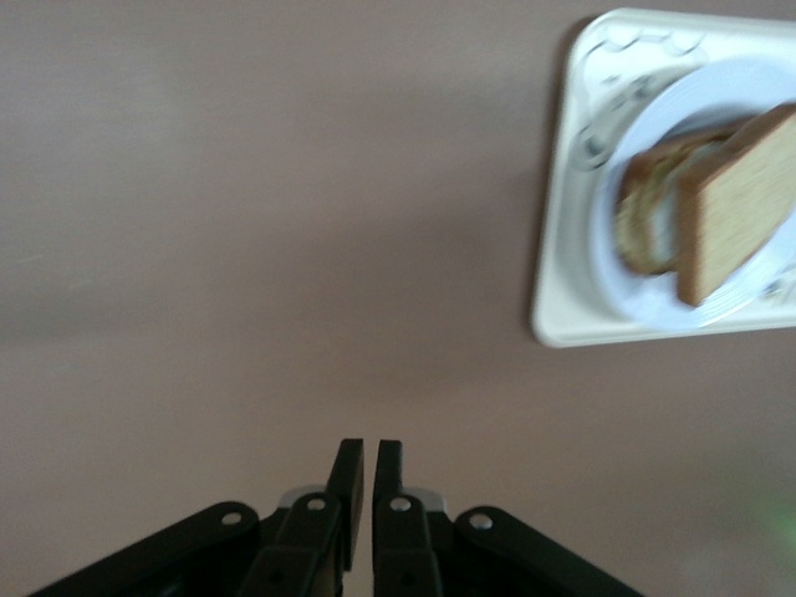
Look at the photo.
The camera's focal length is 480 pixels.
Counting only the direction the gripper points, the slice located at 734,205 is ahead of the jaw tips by 17.5 centimeters.
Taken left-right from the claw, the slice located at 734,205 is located 23.8 centimeters to the right.
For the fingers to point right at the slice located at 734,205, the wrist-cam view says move up.
